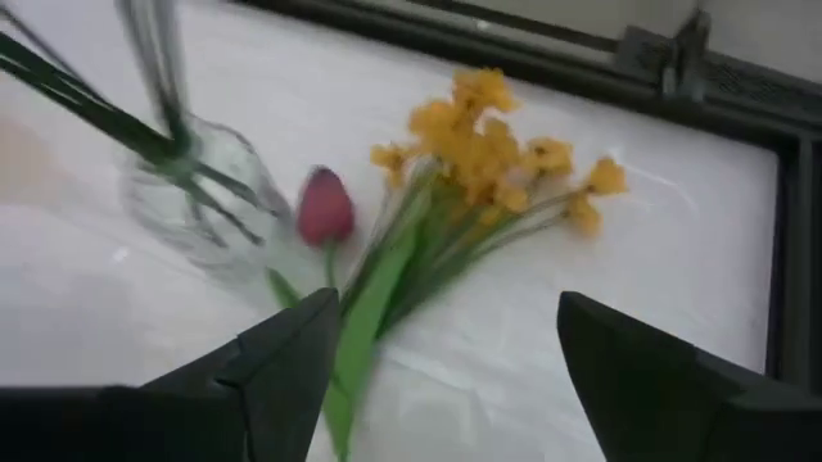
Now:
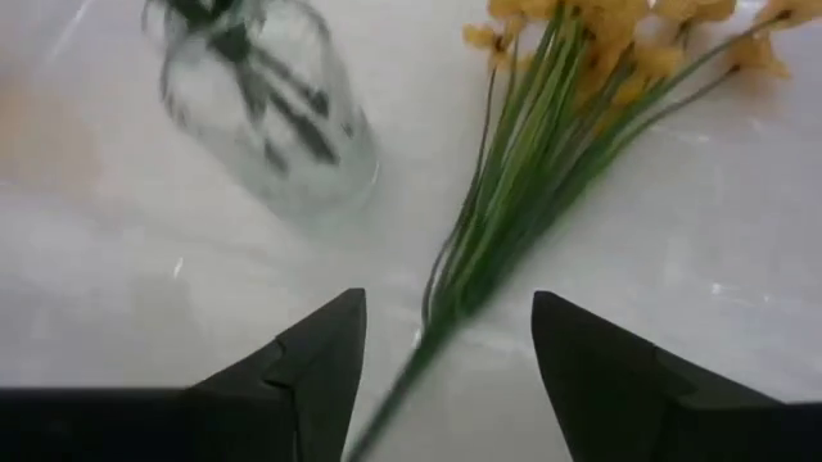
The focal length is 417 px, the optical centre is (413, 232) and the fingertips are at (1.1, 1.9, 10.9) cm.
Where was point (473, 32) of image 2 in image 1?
[379, 152]
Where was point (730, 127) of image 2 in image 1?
[557, 256]
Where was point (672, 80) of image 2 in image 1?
[521, 214]
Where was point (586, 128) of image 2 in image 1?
[455, 238]
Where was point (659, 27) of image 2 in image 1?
[519, 176]
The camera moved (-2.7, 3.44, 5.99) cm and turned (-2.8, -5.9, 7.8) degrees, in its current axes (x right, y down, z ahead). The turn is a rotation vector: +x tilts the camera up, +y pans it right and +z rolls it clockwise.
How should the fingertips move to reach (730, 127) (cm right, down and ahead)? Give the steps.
In image 1: (557, 256)
Lens distortion: small
With the camera's turn undone = (557, 256) rotated by (2.8, 5.9, -7.8) degrees = (607, 213)
Disparity in x = 607 − 730 = -123 px
Pixels from centre = 607 − 413 = 194 px
Depth = (focal length × move right − pixels from centre × move ahead) ÷ disparity = (417 × (-2.7) − 194 × 5.99) ÷ (-123) = (-1125.9 − 1162.06) ÷ (-123) = -2287.96 ÷ (-123) = 18.6 cm
Right of the camera ≈ 14.3 cm
Down from the camera ≈ -4.8 cm
From the fingertips = (right, down, depth) − fingertips = (14.3, -4.8, 18.6) − (1.1, 1.9, 10.9) = (13.2, -6.7, 7.7) cm
Between the fingers? no
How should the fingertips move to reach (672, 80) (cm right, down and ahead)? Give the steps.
In image 1: (521, 214)
Lens distortion: small
With the camera's turn undone = (521, 214) rotated by (2.8, 5.9, -7.8) degrees = (564, 175)
Disparity in x = 564 − 672 = -108 px
Pixels from centre = 564 − 413 = 151 px
Depth = (focal length × move right − pixels from centre × move ahead) ÷ disparity = (417 × (-2.7) − 151 × 5.99) ÷ (-108) = (-1125.9 − 904.49) ÷ (-108) = -2030.39 ÷ (-108) = 18.8 cm
Right of the camera ≈ 11.8 cm
Down from the camera ≈ -7.0 cm
From the fingertips = (right, down, depth) − fingertips = (11.8, -7.0, 18.8) − (1.1, 1.9, 10.9) = (10.7, -8.9, 7.9) cm
Between the fingers? no
